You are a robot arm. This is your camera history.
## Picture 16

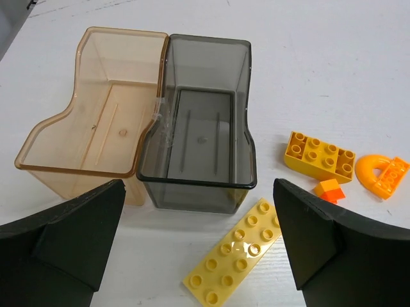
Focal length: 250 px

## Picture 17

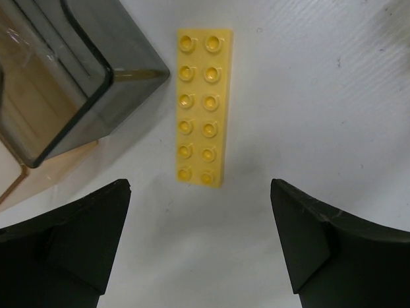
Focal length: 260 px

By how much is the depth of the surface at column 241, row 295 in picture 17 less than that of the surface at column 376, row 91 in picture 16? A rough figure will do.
0.11 meters
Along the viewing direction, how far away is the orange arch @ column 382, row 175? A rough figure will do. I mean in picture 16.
0.24 meters
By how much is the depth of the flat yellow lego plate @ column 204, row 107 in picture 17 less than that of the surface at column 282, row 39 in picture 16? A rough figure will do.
0.20 meters
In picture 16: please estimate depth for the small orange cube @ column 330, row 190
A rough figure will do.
0.22 meters
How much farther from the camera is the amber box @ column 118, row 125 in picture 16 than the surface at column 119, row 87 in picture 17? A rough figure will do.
0.14 meters
